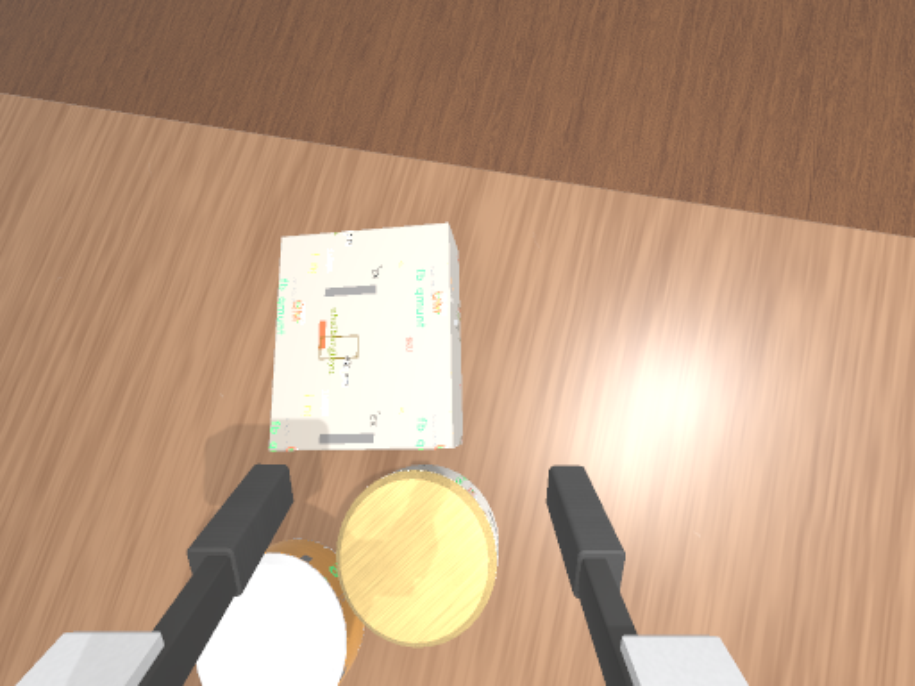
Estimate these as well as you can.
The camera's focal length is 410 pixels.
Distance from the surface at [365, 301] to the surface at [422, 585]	15.0 cm
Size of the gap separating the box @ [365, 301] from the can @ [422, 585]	1.2 cm
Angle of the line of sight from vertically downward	13 deg
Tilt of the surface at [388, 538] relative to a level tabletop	0 deg
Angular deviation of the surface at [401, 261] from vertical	90 deg
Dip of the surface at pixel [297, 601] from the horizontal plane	0 deg
